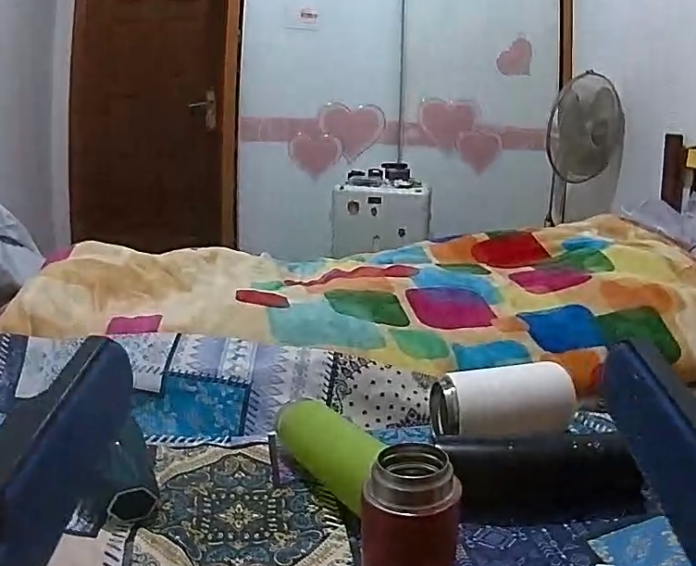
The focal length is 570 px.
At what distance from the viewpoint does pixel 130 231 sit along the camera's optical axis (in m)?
2.906

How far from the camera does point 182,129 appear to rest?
279.3cm

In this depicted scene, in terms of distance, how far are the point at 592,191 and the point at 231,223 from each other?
5.117ft

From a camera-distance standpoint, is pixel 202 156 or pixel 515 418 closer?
pixel 515 418

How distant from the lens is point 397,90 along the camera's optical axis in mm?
2319

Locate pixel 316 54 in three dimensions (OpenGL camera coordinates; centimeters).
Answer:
(-13.9, 94.6, -223.7)

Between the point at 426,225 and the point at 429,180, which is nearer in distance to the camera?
the point at 426,225

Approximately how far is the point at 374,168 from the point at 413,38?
0.610 meters

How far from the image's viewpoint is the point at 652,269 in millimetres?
1181

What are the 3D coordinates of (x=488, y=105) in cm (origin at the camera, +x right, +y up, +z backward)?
(62.3, 77.6, -238.0)

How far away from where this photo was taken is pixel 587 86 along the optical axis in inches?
74.91

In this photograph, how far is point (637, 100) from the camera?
1.923 meters

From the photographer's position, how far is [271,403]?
0.759m

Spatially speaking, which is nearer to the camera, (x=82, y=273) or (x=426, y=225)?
(x=82, y=273)

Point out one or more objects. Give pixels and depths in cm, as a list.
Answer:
- blue patchwork cloth (230, 518): 45.2 cm
- brown door (152, 82): 270.8 cm

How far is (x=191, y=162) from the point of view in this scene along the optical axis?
284.5 centimetres

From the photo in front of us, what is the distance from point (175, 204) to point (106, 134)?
0.528m

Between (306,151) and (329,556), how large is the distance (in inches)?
82.07
